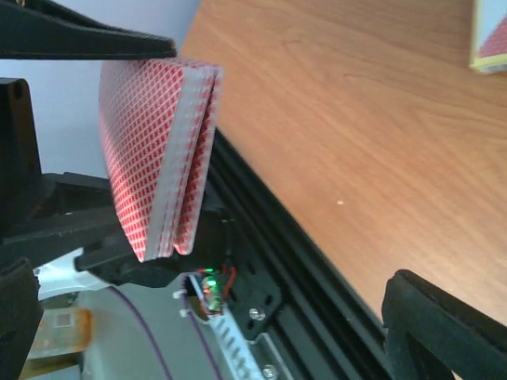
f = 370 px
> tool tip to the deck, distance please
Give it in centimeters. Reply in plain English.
The separation between the fingertips and the deck measures 4.1 cm.
